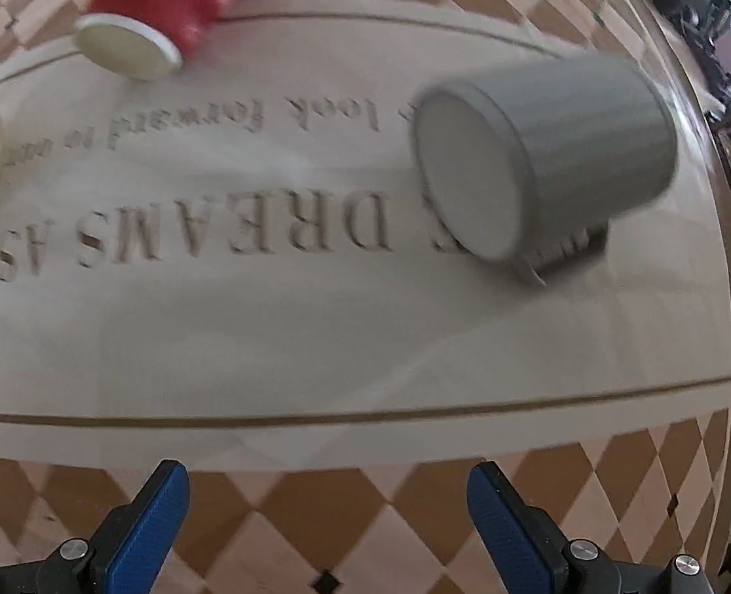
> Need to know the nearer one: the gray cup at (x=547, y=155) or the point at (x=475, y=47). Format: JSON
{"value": "gray cup at (x=547, y=155)"}
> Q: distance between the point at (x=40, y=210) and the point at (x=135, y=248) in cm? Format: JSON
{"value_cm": 6.4}
